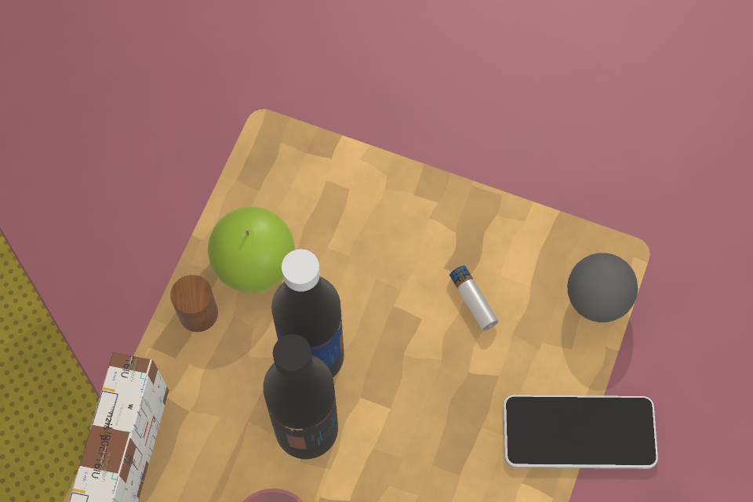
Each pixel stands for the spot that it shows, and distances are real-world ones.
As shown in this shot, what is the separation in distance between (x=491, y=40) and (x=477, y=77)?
0.05m

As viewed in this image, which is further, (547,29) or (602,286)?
(547,29)

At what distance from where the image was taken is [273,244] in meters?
1.21

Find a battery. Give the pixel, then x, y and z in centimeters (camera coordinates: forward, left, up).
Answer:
[474, 298], at (124.3, -9.4, -4.6)

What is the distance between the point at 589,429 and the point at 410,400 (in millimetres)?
170

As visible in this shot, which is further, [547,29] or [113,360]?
[547,29]

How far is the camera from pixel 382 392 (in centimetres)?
122.6

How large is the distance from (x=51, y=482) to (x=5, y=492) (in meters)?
0.07

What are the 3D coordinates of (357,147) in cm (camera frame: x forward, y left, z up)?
(132.5, 2.0, 10.6)

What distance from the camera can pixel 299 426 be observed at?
1.09 metres

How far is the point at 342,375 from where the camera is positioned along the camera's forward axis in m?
1.23

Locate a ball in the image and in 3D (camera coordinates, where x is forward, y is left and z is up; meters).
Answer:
(602, 287), at (1.198, -0.211, -0.034)

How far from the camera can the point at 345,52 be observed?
1.37 metres

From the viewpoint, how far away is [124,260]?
50.31 inches

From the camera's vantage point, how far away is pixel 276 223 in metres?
1.22

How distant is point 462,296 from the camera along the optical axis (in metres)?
1.25

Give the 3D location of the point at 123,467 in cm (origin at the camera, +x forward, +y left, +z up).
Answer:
(110.3, 21.7, -18.6)

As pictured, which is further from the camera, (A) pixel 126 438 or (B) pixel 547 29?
(B) pixel 547 29

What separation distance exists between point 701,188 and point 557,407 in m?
0.28
